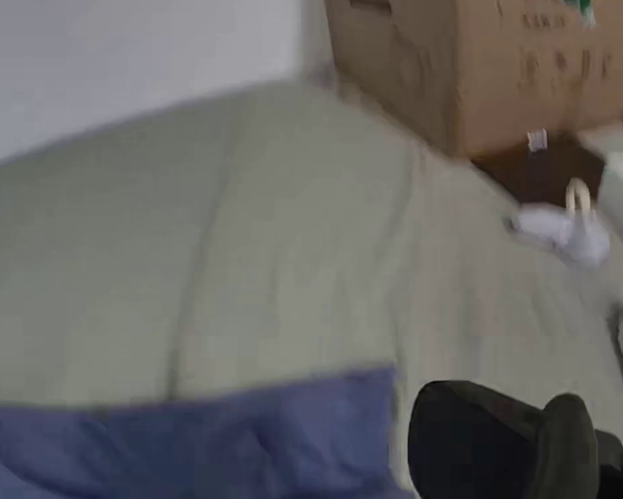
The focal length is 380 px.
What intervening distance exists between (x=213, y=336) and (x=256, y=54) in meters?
0.84

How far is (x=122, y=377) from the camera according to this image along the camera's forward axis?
34.0cm

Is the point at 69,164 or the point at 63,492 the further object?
the point at 69,164

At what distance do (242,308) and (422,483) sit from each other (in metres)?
0.34

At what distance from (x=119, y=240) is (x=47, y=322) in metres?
0.17

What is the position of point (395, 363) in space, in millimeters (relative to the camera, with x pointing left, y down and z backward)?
(-82, 105, -350)

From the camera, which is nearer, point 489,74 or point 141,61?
point 489,74

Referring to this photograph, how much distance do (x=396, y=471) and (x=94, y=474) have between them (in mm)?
251

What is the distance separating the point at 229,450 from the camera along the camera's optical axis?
285 mm

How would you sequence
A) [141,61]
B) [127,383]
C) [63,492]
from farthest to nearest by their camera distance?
[141,61]
[127,383]
[63,492]

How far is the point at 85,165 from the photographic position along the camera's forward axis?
0.74 metres

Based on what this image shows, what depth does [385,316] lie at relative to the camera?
1.275ft

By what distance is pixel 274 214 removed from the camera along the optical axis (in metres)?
0.53

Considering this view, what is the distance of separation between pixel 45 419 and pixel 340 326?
31.4 cm

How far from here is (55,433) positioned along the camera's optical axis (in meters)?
0.28

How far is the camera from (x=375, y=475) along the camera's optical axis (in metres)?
0.27

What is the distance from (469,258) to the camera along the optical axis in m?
0.44

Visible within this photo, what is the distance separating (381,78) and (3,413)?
0.87 meters

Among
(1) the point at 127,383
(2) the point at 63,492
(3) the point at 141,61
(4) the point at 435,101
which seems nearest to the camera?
(2) the point at 63,492

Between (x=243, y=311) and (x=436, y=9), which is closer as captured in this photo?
(x=243, y=311)

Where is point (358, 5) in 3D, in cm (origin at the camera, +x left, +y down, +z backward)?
(-13.7, -52.1, -72.9)

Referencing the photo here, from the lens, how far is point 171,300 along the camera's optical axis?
1.373 ft

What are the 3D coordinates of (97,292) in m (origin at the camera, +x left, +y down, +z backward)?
(0.271, 0.061, -0.433)
